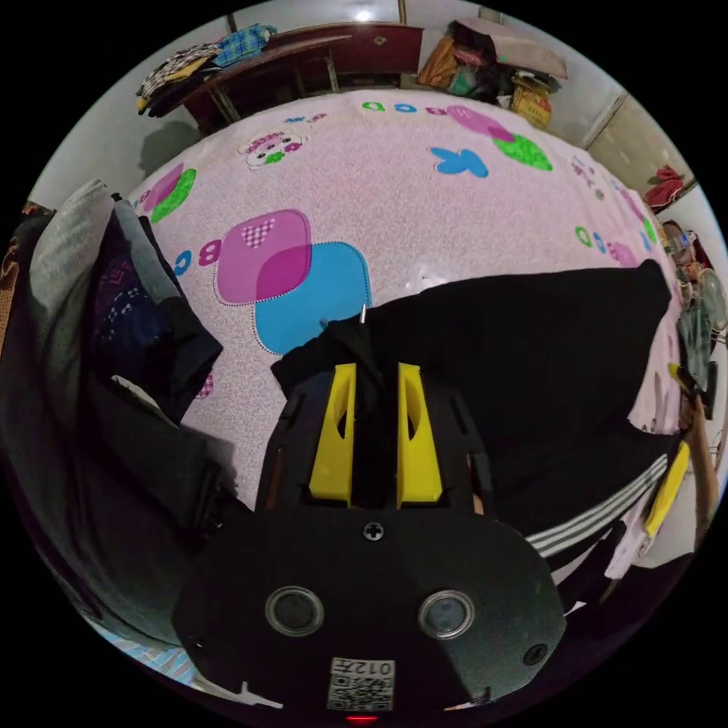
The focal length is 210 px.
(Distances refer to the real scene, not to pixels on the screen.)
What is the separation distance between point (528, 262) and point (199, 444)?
1.106 ft

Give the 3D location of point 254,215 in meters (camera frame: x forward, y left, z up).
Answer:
(0.187, 0.128, 0.176)

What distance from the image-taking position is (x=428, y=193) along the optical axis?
0.177 m

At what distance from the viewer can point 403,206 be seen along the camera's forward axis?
0.179 m

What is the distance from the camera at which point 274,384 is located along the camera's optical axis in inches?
7.27

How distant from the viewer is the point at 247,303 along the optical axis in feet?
0.612

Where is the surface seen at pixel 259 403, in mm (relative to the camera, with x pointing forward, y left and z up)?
(186, 100, -31)

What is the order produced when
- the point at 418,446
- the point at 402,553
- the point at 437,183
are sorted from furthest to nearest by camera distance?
the point at 437,183 > the point at 418,446 > the point at 402,553

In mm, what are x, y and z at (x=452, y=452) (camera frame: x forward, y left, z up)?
(73, -32, -31)

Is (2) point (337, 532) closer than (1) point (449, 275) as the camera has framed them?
Yes

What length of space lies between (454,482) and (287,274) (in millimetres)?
206

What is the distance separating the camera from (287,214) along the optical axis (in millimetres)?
185

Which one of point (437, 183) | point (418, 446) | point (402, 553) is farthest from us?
point (437, 183)

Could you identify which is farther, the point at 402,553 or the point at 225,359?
the point at 225,359

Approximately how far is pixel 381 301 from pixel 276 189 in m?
0.194

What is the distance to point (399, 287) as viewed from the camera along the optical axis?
0.179 meters

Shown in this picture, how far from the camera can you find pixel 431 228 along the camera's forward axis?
0.178m

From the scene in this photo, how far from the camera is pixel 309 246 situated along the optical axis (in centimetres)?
18.3

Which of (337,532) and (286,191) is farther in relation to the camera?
(286,191)

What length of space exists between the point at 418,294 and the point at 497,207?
0.162 m

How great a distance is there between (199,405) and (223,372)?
0.052m

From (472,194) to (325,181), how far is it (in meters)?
0.166

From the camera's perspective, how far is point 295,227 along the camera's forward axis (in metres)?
0.184
